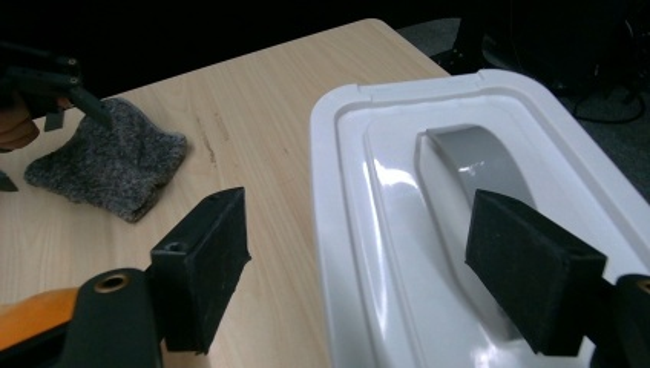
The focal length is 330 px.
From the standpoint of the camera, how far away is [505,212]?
8.4 cm

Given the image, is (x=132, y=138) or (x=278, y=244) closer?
(x=278, y=244)

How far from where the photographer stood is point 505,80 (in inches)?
9.34

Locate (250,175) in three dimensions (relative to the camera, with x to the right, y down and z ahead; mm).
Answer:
(-83, -9, 373)

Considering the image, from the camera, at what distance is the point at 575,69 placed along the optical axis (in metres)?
1.324

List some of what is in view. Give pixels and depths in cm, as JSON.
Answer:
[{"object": "grey handle", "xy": [474, 161], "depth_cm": 15.9}]

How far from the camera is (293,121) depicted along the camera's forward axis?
1.392 feet

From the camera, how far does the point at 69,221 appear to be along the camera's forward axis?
0.349 m

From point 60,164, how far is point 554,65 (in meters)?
1.672

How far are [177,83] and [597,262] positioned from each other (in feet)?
1.741

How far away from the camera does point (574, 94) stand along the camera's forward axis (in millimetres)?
1375

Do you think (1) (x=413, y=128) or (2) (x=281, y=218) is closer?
(1) (x=413, y=128)

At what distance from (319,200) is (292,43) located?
1.404ft

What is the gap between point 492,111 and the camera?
23.0 cm

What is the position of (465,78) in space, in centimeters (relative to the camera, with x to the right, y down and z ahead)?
(10.3, -7.7, 24.4)

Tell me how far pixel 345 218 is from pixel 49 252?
32.5 cm

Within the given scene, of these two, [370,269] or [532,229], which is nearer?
[532,229]

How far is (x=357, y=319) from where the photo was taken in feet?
0.490
